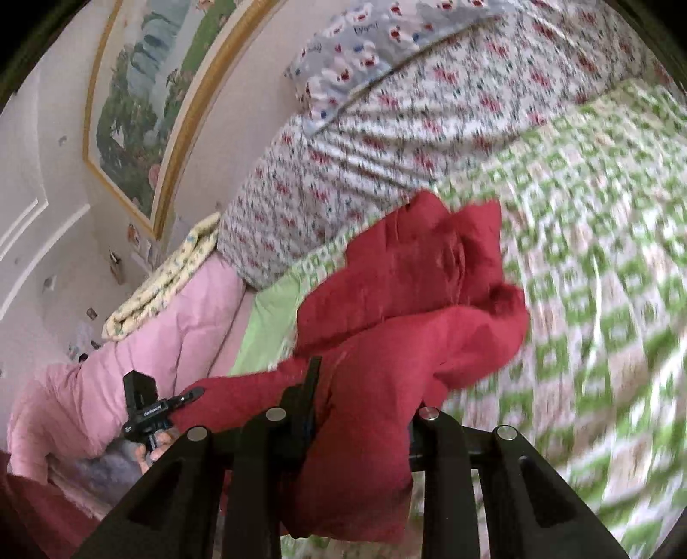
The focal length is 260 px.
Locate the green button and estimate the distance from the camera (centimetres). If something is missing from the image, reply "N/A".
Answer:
N/A
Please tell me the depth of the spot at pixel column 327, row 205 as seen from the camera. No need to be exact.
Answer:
Estimated at 66 centimeters.
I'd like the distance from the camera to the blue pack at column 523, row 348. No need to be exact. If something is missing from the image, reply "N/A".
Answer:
N/A
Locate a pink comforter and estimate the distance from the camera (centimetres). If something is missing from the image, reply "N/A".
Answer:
column 129, row 357, 59 centimeters
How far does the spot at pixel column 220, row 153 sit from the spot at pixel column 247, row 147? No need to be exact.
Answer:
Around 16 centimeters, point to point.
